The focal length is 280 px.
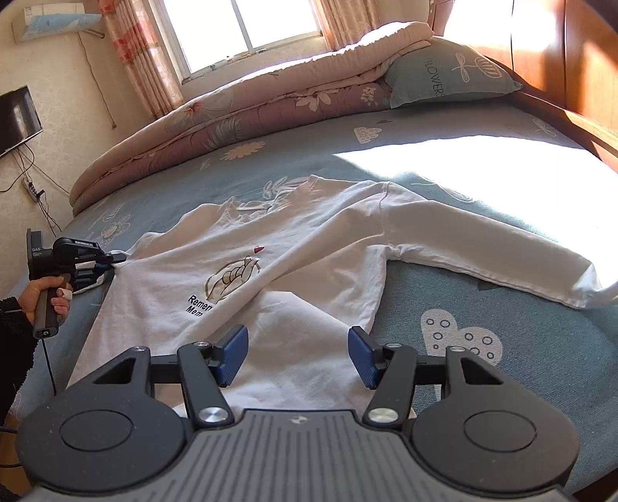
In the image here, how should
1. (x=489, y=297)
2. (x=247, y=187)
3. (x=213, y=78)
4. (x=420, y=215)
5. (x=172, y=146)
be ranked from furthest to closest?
(x=213, y=78) > (x=172, y=146) > (x=247, y=187) > (x=420, y=215) > (x=489, y=297)

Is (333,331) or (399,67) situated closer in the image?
(333,331)

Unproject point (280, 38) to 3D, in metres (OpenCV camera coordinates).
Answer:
(-0.145, -1.986, 1.931)

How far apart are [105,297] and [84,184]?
1194 mm

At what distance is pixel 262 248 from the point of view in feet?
1.260

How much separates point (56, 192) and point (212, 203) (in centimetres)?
184.8

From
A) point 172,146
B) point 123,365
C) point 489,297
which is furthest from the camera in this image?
point 172,146

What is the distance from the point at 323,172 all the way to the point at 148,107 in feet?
8.307

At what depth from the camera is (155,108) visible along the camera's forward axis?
2134mm

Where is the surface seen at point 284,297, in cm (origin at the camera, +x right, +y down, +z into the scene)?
(-1.3, 3.3, 29.7)

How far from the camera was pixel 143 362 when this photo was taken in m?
0.076

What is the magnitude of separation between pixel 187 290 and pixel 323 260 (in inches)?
7.32

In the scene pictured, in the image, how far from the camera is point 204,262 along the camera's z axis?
1.334 feet

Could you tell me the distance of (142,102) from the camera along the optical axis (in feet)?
6.927

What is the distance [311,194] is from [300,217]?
6.4cm

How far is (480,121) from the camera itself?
539mm

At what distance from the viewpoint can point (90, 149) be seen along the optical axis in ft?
5.908

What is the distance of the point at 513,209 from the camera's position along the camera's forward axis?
294 millimetres

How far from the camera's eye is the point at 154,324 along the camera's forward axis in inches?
13.15

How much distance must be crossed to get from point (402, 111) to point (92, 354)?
929 millimetres

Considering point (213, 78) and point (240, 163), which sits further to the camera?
point (213, 78)

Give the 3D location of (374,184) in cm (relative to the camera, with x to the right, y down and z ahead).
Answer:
(11.6, -12.3, 41.1)
